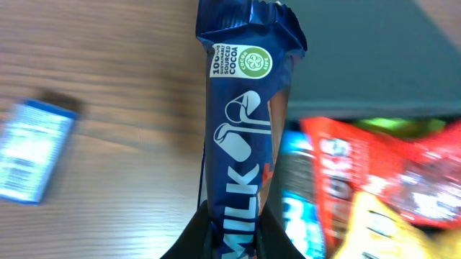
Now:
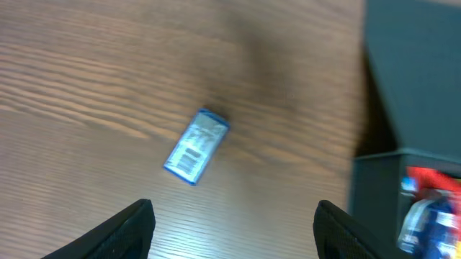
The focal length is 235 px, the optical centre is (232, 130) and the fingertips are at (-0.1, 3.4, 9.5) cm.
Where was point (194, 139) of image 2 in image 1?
[23, 143]
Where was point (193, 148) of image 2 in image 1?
[22, 156]
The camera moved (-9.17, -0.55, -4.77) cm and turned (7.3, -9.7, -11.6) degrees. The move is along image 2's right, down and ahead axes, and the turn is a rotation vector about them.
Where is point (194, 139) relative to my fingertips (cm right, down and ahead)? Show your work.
Match in image 1: (23, 143)
Lens distortion: small
Corrected for the turn = (23, 143) rotated by (-7.3, 9.7, 11.6) degrees = (83, 136)
Parallax in x = 83 − 194 = -111 px
Pixels from centre = 83 − 232 = -149 px
Depth = (focal length × move right − pixels from centre × move ahead) ÷ parallax = (235 × (-9.17) − (-149) × (-4.77)) ÷ (-111) = (-2154.95 − 710.73) ÷ (-111) = -2865.68 ÷ (-111) = 25.8 cm
Right of the camera = (x − centre x) × depth ÷ focal length = (194 − 232) × 25.8 ÷ 235 = -4.2 cm
Down from the camera = (y − centre y) × depth ÷ focal length = (139 − 130) × 25.8 ÷ 235 = 1.0 cm
From the fingertips = (right, down, depth) − fingertips = (-4.2, 1.0, 25.8) − (-0.1, 3.4, 9.5) = (-4.1, -2.4, 16.3) cm
Would the fingertips close on that exact spot? no
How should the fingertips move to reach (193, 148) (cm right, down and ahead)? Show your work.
Match in image 1: (22, 156)
Lens distortion: small
Corrected for the turn = (22, 156) rotated by (-7.3, 9.7, 11.6) degrees = (79, 147)
Parallax in x = 79 − 193 = -114 px
Pixels from centre = 79 − 232 = -153 px
Depth = (focal length × move right − pixels from centre × move ahead) ÷ parallax = (235 × (-9.17) − (-153) × (-4.77)) ÷ (-114) = (-2154.95 − 729.81) ÷ (-114) = -2884.76 ÷ (-114) = 25.3 cm
Right of the camera = (x − centre x) × depth ÷ focal length = (193 − 232) × 25.3 ÷ 235 = -4.2 cm
Down from the camera = (y − centre y) × depth ÷ focal length = (148 − 130) × 25.3 ÷ 235 = 1.9 cm
From the fingertips = (right, down, depth) − fingertips = (-4.2, 1.9, 25.3) − (-0.1, 3.4, 9.5) = (-4.1, -1.5, 15.8) cm
Would the fingertips close on that exact spot? no
